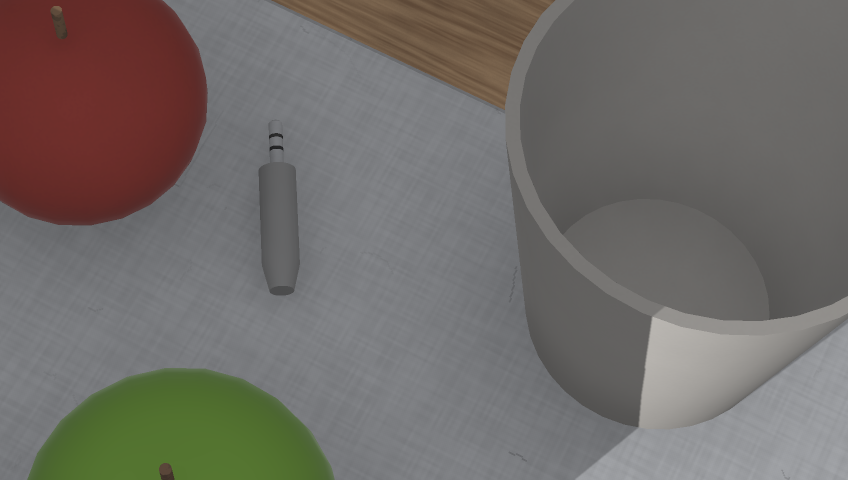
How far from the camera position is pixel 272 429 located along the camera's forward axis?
14.81 inches

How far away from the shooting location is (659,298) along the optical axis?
1.475 feet

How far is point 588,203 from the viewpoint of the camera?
1.491ft

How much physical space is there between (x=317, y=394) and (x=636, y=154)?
0.10m

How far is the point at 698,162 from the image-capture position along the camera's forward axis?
446 millimetres

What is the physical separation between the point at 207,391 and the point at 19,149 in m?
0.08

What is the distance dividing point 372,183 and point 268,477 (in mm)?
116

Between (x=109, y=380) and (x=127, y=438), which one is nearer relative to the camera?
(x=127, y=438)

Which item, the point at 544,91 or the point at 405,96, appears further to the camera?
the point at 405,96

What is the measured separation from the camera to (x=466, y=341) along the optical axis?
447 millimetres

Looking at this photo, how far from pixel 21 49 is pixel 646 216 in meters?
0.16

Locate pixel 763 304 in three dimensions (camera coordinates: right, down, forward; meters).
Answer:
(0.084, 0.016, 0.450)

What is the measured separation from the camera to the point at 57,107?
1.339 feet

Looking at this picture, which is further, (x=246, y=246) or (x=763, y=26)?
(x=246, y=246)

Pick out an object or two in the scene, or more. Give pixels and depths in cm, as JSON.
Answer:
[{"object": "cup", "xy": [679, 197], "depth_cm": 45.9}]

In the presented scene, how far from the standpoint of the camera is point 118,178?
418mm

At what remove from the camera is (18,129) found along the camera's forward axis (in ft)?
1.34

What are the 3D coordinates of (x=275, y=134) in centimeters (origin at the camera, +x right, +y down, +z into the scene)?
(-3.8, -2.7, 46.1)
